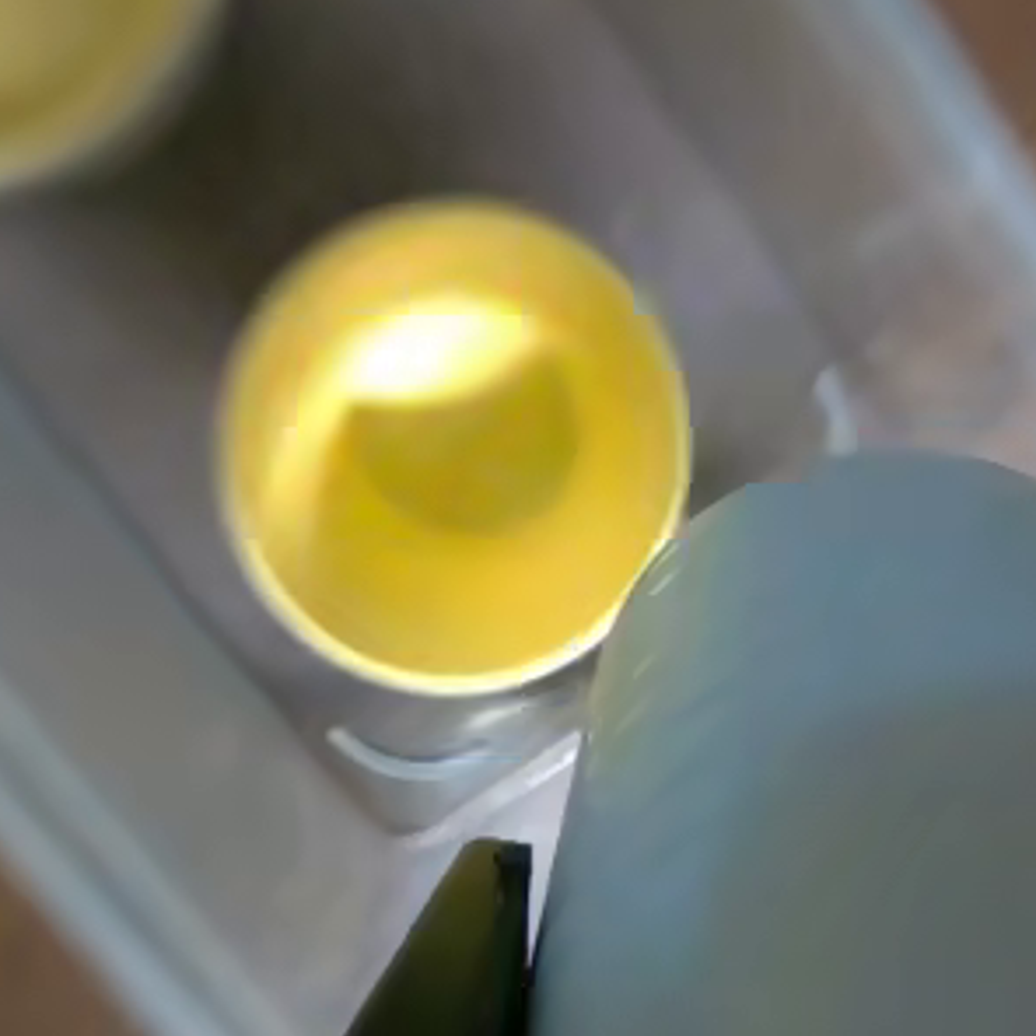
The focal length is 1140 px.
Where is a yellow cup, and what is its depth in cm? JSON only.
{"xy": [456, 446], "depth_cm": 25.4}
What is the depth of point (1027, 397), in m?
0.270
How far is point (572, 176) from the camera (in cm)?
26.2
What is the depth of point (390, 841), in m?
0.279
